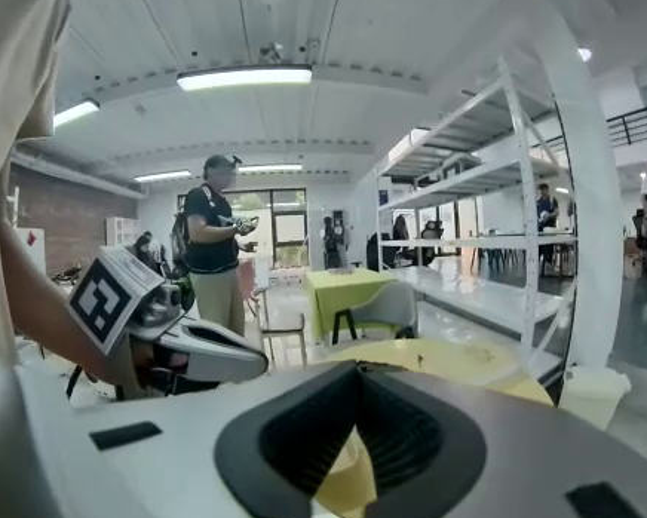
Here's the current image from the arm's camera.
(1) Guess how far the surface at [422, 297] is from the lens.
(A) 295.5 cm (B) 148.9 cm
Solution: (A)
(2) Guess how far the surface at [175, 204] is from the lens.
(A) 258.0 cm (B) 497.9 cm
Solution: (B)
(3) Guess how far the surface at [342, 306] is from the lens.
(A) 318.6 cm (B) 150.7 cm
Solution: (B)
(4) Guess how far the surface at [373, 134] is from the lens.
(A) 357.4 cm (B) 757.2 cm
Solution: (A)
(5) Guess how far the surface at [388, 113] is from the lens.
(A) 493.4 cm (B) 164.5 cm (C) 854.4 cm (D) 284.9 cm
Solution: (D)
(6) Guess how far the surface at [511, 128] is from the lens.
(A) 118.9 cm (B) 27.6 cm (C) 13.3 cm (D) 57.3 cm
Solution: (A)
